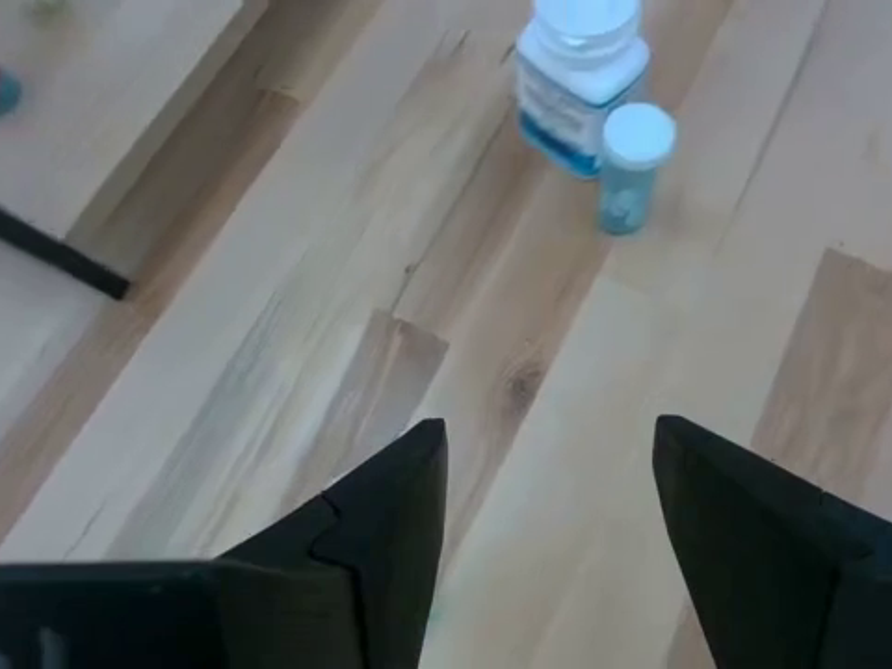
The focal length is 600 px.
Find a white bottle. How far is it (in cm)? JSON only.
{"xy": [582, 45], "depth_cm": 21.6}
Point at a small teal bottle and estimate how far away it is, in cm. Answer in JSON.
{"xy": [640, 127], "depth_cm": 22.5}
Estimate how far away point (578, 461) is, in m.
0.249
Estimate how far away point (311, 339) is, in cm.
27.4
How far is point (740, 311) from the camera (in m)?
0.264
